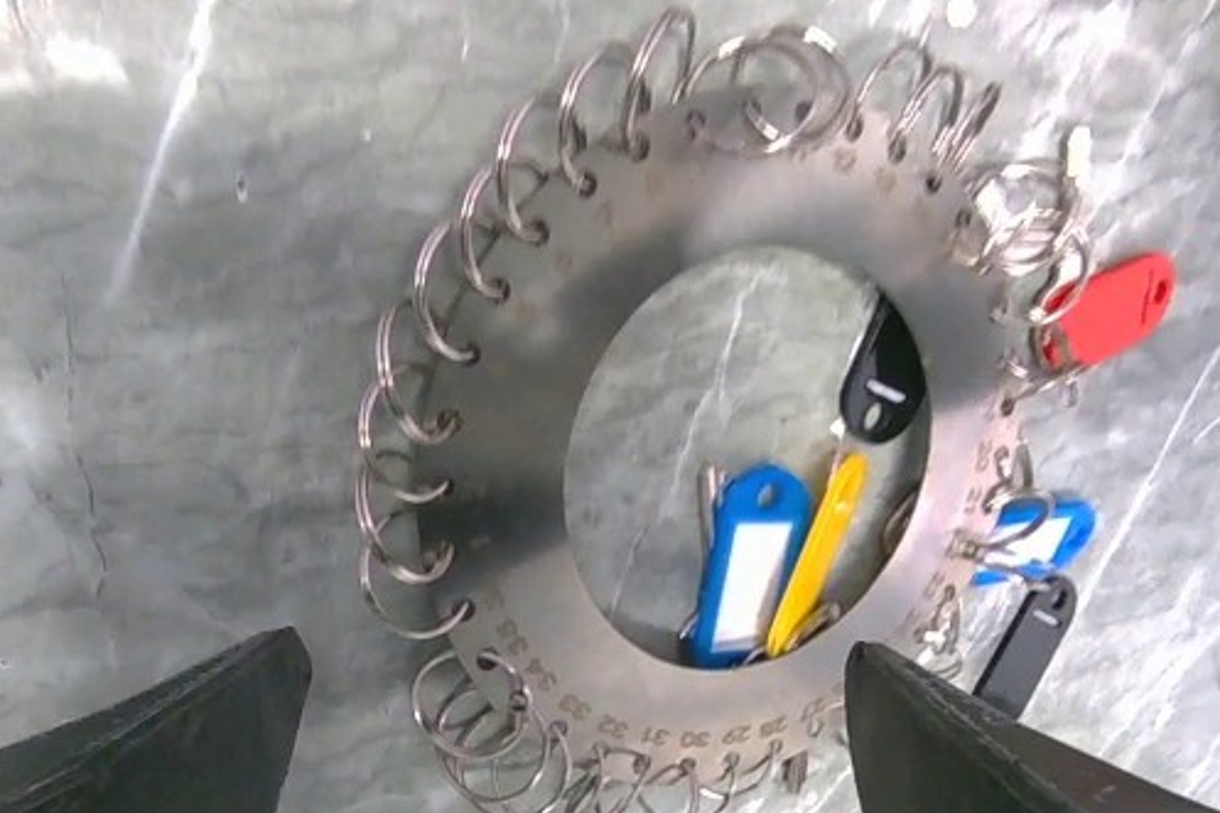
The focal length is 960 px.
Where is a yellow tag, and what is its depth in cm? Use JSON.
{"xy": [833, 519], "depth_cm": 20.8}
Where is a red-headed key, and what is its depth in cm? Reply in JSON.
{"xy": [1127, 298], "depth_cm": 23.5}
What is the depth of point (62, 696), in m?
0.151
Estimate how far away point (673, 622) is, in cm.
20.7
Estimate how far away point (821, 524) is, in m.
0.206
